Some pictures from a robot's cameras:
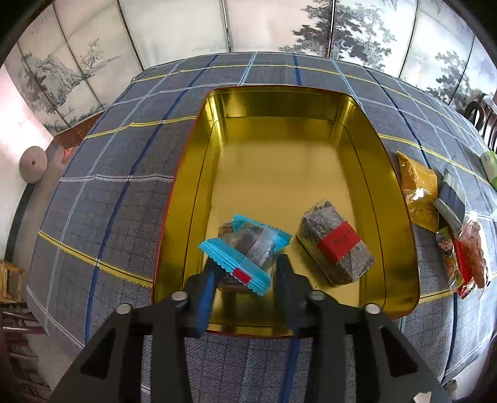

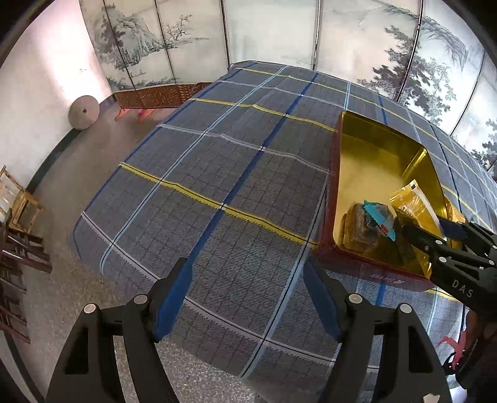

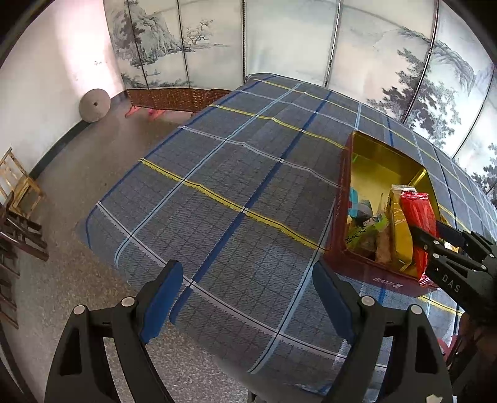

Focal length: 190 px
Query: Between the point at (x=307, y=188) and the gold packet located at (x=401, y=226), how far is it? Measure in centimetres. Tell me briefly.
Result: Somewhere around 14.0 cm.
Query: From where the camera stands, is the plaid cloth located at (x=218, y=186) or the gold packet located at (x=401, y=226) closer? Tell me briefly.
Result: The gold packet is in front.
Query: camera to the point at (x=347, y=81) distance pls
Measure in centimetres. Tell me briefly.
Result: About 76.1 cm from the camera.
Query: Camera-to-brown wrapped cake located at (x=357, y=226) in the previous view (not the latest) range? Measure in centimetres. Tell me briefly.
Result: About 17.4 cm.
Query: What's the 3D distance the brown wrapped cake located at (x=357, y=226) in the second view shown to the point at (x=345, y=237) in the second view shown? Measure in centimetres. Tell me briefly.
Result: Roughly 1.9 cm.
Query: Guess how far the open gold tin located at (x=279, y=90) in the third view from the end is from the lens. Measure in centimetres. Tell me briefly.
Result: Looks like 19.0 cm.
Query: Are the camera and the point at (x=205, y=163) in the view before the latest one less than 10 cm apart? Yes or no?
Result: no
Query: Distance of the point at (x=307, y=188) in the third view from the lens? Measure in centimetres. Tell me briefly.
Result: About 26.0 cm.
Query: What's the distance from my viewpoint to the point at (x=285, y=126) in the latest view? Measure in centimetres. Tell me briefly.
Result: About 34.7 cm.
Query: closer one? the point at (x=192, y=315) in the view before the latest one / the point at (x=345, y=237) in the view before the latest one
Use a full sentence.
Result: The closer one is the point at (x=192, y=315) in the view before the latest one.
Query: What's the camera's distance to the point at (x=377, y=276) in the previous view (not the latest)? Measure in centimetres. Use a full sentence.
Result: The camera is 14.8 cm from the point at (x=377, y=276) in the previous view (not the latest).
